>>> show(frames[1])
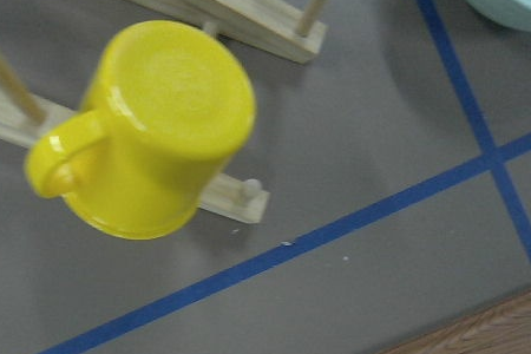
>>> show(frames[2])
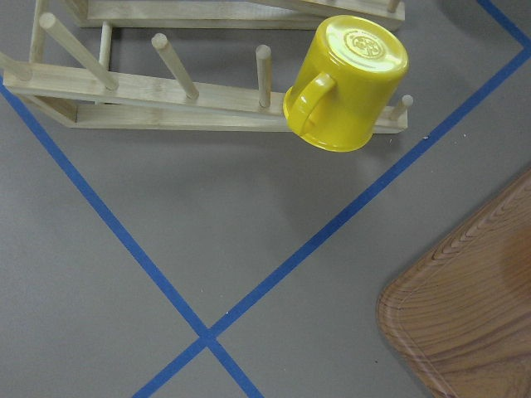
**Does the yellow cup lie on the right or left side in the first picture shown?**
left

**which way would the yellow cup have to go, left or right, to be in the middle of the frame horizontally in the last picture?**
left

